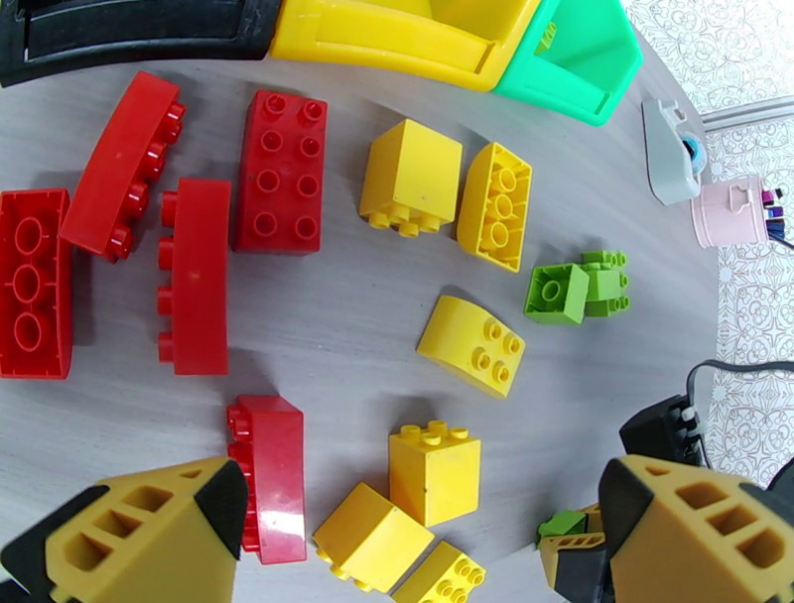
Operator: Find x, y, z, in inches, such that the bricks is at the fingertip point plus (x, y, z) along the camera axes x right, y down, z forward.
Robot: (-2.1, -3.8, 2.4)
